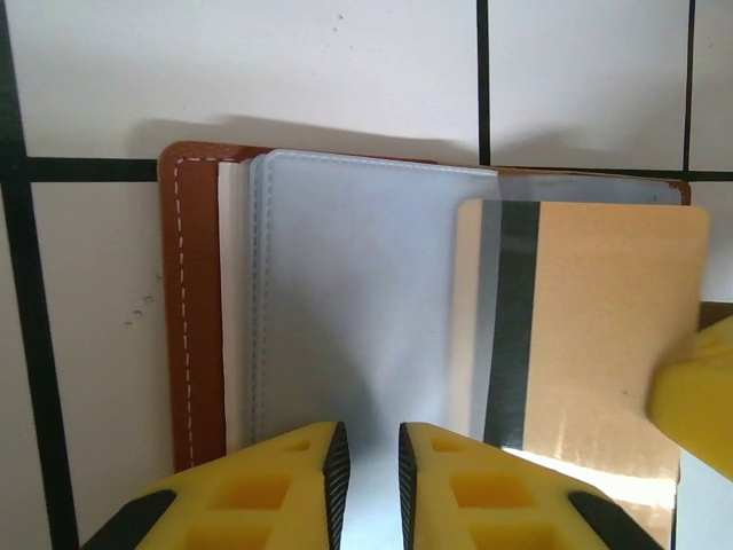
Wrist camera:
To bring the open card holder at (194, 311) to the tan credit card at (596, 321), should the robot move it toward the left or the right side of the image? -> Right.
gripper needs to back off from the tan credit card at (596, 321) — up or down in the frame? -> Down.
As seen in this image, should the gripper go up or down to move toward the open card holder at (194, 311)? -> Up.
